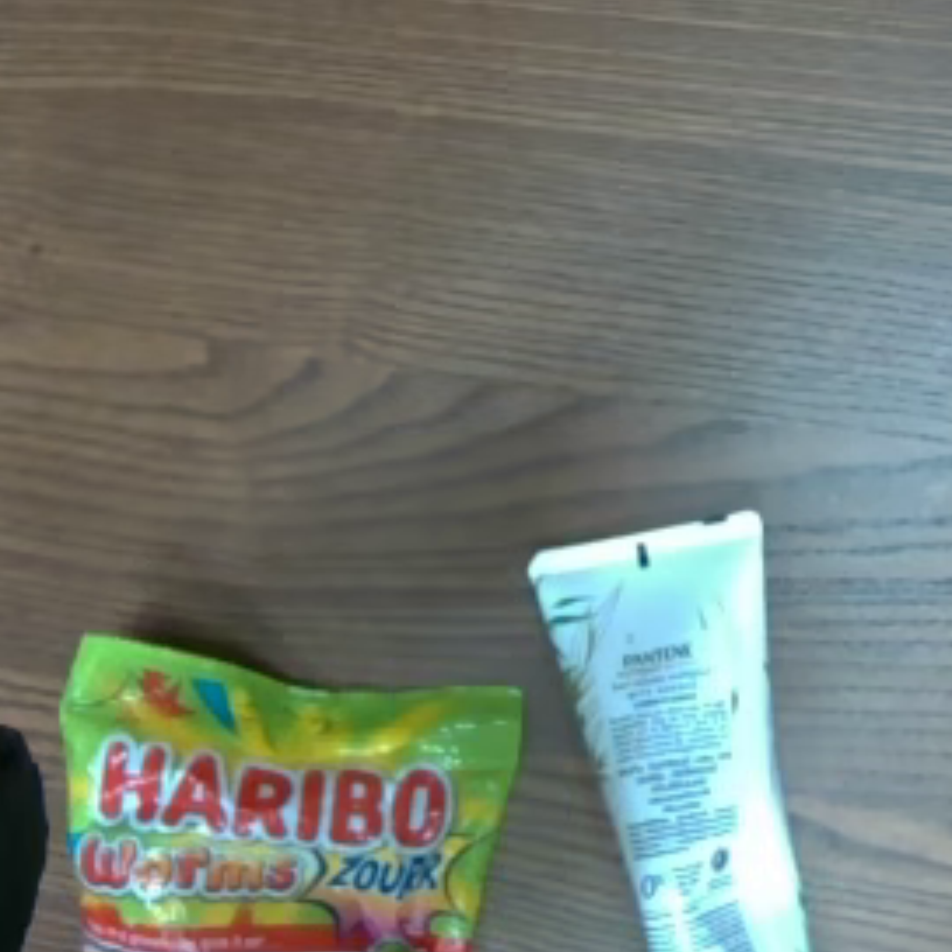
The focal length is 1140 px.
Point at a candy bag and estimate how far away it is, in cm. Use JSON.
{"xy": [281, 810], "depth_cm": 34.8}
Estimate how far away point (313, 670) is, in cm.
38.6
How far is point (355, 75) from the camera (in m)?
0.40
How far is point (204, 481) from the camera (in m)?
0.39
